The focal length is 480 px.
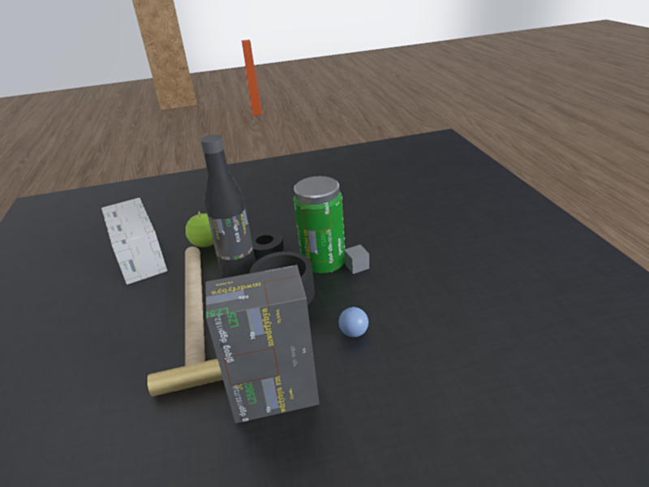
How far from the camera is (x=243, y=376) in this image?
1.689 feet

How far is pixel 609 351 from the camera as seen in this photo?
23.69 inches

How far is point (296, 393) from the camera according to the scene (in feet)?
1.79

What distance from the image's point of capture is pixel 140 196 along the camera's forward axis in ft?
3.51

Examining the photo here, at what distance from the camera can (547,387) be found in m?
0.56

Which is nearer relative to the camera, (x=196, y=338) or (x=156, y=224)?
(x=196, y=338)

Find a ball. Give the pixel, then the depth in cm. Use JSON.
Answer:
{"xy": [353, 322], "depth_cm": 63.1}

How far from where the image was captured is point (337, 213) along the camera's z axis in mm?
729

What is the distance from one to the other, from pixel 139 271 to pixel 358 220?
1.315 feet

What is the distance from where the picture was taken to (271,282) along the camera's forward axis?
1.642ft

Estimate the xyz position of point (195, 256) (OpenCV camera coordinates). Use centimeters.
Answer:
(-21.7, 2.1, 80.9)

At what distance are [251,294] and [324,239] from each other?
0.875 feet

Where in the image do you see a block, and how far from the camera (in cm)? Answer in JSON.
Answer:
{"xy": [356, 259], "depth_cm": 76.2}

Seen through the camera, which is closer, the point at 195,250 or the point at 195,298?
the point at 195,298

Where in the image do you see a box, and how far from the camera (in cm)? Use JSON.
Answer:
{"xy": [134, 240], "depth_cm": 76.5}

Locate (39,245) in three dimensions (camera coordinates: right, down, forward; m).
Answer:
(-0.549, 0.004, 0.921)

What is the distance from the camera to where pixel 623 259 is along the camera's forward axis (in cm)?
75.4

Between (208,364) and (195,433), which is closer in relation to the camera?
(195,433)

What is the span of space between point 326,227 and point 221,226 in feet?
0.53

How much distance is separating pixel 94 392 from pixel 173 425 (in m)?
0.13
